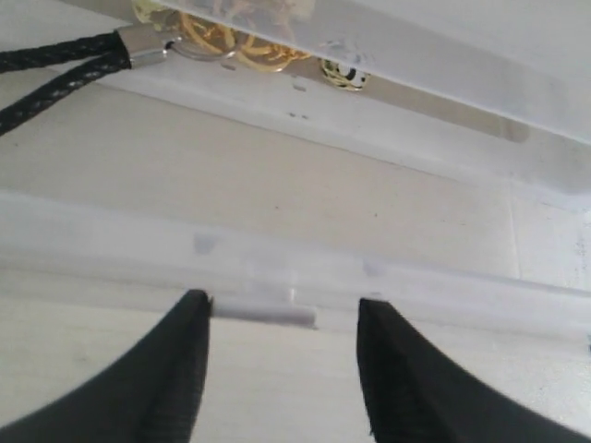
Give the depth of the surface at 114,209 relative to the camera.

Estimated at 154 millimeters.

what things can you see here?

clear plastic container, black braided cord, gold-coloured trinkets, gripper fingers

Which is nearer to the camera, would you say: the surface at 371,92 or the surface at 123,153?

The surface at 123,153.

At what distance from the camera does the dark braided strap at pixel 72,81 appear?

The dark braided strap at pixel 72,81 sits about 156 millimeters away.

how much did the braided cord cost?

can't tell from the photo

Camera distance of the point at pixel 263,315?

Roughly 159 millimeters.

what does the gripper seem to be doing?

probably opening or closing a clear container

